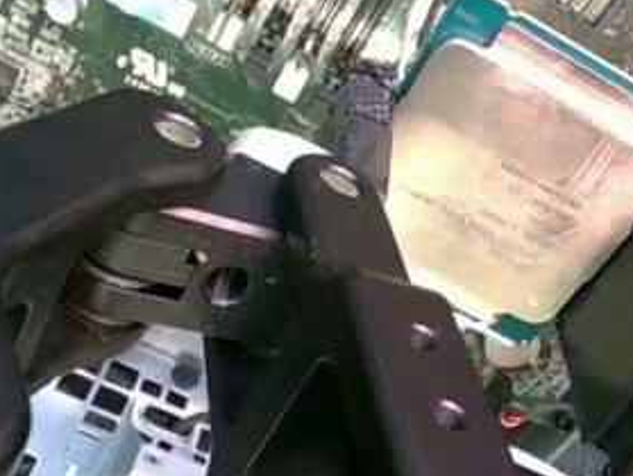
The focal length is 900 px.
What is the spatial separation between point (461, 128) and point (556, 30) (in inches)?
4.71

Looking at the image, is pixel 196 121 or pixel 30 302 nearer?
pixel 30 302

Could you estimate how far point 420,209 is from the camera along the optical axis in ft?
0.472

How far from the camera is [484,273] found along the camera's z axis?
5.85 inches

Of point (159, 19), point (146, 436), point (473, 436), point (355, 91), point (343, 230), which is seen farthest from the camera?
point (146, 436)

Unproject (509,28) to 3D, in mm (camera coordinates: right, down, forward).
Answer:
(29, -32, 135)

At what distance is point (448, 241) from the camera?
0.146 meters

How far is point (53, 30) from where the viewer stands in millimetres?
265

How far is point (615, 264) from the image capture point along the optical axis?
144 millimetres

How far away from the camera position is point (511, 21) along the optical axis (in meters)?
0.135

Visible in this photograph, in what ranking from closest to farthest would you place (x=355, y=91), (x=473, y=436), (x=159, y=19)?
(x=473, y=436), (x=355, y=91), (x=159, y=19)

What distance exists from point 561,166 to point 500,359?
17.6 centimetres

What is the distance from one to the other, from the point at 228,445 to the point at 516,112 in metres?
0.066

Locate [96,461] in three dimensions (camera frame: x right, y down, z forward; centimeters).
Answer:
(-7.1, 7.3, 30.4)

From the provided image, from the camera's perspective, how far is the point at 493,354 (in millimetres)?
301

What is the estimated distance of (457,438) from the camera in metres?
0.075

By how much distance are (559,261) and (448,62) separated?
1.52 inches

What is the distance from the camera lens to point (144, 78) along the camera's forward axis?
0.270 metres

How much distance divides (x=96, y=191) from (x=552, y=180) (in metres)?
0.074

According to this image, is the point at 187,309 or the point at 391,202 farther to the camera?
the point at 391,202

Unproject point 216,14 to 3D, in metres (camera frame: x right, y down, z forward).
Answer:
(-0.027, -0.062, 0.255)

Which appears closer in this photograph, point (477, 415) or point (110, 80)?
point (477, 415)

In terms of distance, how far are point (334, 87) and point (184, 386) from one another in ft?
0.464
